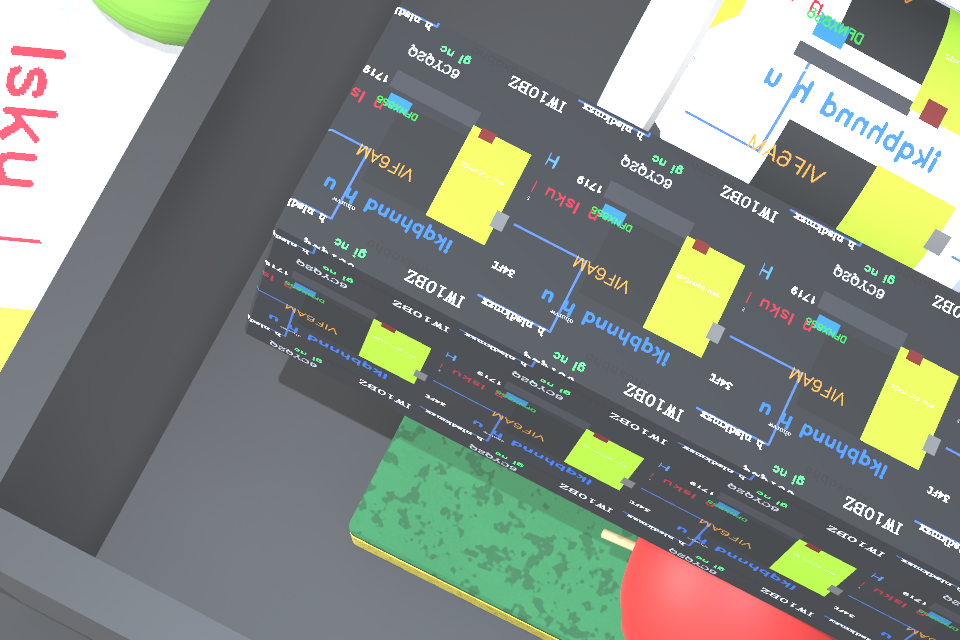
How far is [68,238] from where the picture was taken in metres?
0.844

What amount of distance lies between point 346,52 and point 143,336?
0.123 meters

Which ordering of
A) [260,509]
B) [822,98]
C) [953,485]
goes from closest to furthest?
1. [953,485]
2. [822,98]
3. [260,509]

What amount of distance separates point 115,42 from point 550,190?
258mm

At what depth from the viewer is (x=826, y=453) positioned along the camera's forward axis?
629 mm

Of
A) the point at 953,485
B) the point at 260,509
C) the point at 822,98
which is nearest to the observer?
the point at 953,485

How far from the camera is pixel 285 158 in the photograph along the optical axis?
799mm

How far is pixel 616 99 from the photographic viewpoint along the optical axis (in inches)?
29.68

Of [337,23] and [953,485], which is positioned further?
[337,23]

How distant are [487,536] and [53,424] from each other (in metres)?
0.160

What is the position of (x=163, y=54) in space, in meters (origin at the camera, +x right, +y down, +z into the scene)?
(-0.097, -0.081, 0.856)

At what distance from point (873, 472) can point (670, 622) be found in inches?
3.55

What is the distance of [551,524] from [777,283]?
0.575 feet

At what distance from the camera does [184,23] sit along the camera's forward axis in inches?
31.84

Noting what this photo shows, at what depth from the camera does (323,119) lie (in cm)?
82.7

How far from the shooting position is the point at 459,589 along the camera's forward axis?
796 mm

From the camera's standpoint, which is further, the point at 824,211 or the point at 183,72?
the point at 824,211

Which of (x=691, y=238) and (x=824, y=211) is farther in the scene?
(x=824, y=211)

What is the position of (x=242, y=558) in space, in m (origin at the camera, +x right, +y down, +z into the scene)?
(-0.069, 0.070, 0.820)

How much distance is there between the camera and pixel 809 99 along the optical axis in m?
0.737

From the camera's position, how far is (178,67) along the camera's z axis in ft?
2.220

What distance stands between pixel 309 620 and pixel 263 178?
0.132 metres

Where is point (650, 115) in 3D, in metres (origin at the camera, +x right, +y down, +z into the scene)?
(0.046, -0.055, 0.753)
